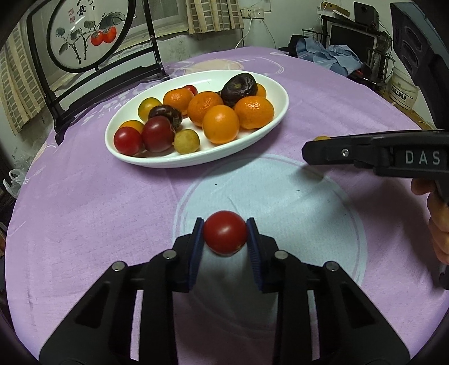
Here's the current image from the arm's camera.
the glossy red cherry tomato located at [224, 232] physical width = 2.9 cm.
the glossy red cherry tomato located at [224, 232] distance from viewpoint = 10.1 cm.
